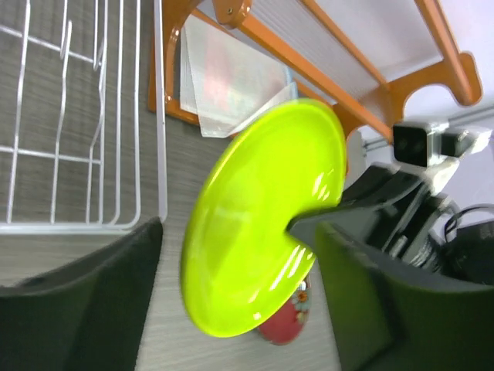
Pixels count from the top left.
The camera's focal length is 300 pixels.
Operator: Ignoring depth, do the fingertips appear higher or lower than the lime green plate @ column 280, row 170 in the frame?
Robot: The fingertips are lower in the frame.
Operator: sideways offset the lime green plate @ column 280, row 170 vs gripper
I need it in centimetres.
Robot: 2.5 centimetres right or so.
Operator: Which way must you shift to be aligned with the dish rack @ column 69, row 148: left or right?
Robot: For the dish rack @ column 69, row 148, it's left.
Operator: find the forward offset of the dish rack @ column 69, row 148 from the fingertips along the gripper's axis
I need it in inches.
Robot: Approx. 5.7 inches.
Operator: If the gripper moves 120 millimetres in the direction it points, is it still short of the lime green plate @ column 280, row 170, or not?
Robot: No.
